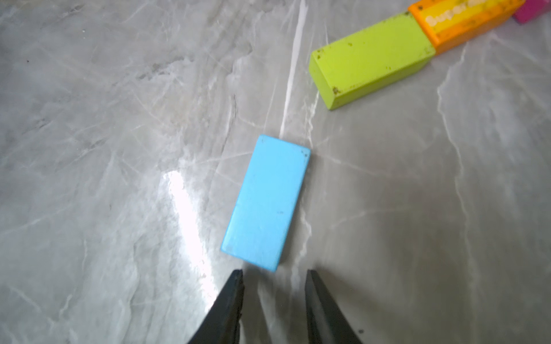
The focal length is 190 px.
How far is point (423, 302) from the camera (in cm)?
9.4
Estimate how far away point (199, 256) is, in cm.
10.4
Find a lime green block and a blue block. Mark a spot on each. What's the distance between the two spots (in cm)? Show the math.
Lime green block: at (381, 54), depth ≈ 10.6 cm
Blue block: at (257, 231), depth ≈ 9.3 cm
Offset across the image ≈ 10.9 cm
Depth offset = 10.6 - 9.3 = 1.3 cm
Straight-line distance = sqrt(offset across the image^2 + depth offset^2) = sqrt(10.9^2 + 1.3^2) = 11.0 cm
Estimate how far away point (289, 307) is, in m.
0.10
